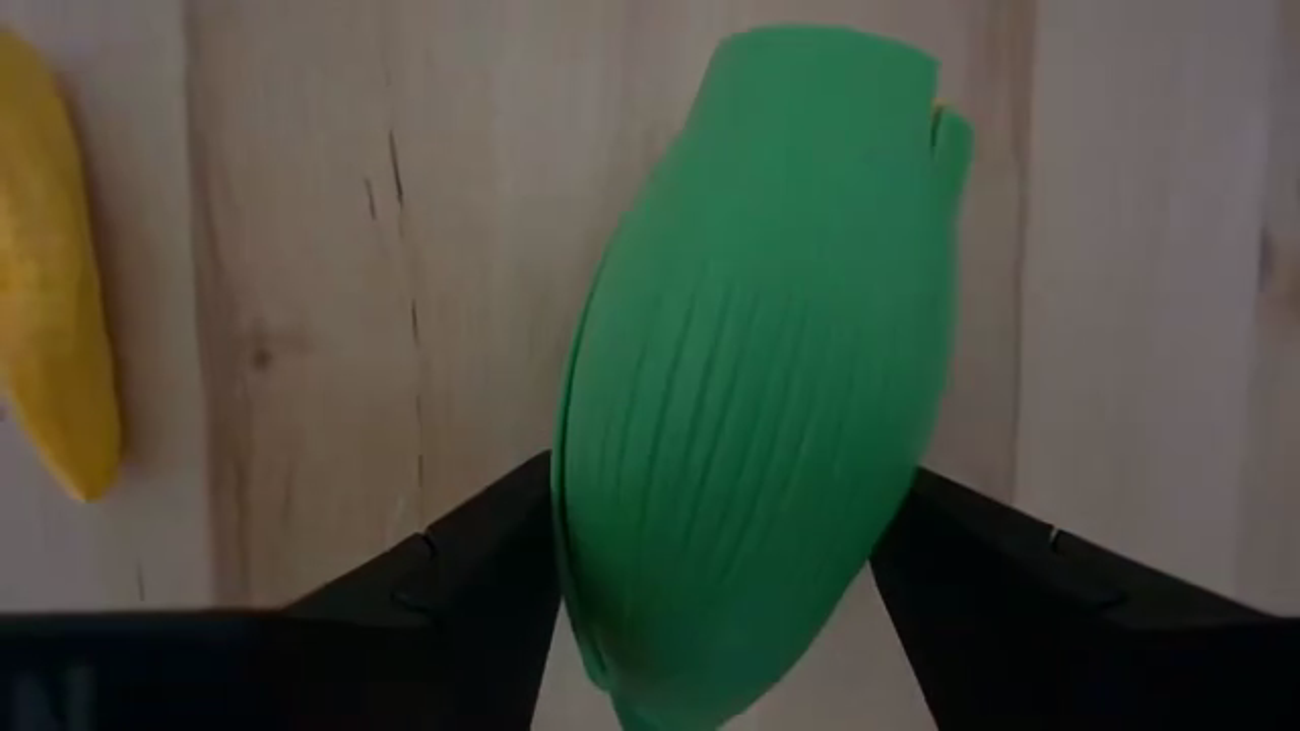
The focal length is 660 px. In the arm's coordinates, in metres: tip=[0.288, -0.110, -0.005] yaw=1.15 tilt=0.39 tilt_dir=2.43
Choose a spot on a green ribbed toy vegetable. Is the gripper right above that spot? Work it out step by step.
Green ribbed toy vegetable: at (760, 358)
Spot straight below the gripper: (716, 487)
Error right in the image ≈ -0.001 m
Error up in the image ≈ 0.020 m
Image right, in the arm's axes = (cos(yaw), sin(yaw)) = (cos(1.15), sin(1.15)) = (0.408, 0.913)
Image up, in the arm's axes = (-sin(yaw), cos(yaw)) = (-0.913, 0.408)
Move = error right · image right + error up · image up = -0.001 · (0.408, 0.913) + 0.020 · (-0.913, 0.408) = (-0.019, 0.007) m
Goal = tip + move = (0.288, -0.110) + (-0.019, 0.007) = (0.269, -0.103) m
Length of the move = √((-0.019)² + 0.007²) = 0.02025 m
Lined up (within 0.02 m)? 0.02025 ≥ 0.02, so no
